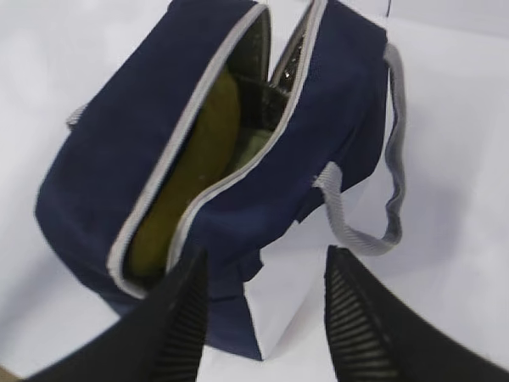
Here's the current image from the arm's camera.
- Depth estimate for the unzipped lunch bag at (250, 178), please. [centimeters]
- about 24.8 cm
- Is the pointing axis of your fingers within 5 cm of the unzipped lunch bag at (250, 178)?
- yes
